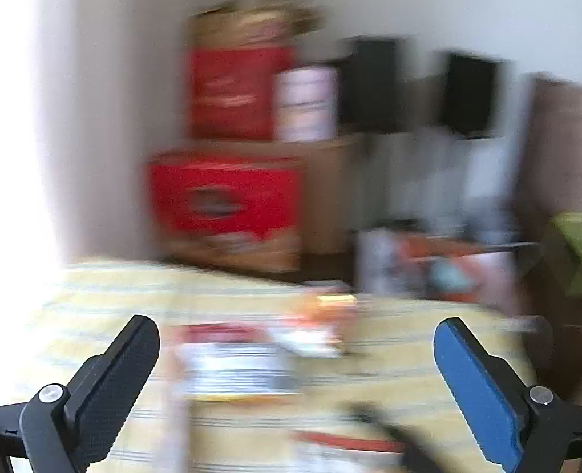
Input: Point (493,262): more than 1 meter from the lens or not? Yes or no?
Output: no
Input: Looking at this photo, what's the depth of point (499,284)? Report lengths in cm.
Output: Close to 69.2 centimeters.
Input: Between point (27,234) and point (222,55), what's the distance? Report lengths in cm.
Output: Close to 52.3 centimeters.
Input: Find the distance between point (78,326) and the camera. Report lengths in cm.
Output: 35.8 centimeters from the camera.
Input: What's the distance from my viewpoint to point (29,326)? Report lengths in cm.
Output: Somewhere near 34.6 centimeters.
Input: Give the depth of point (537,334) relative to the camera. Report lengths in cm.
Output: 49.4 centimeters, roughly.
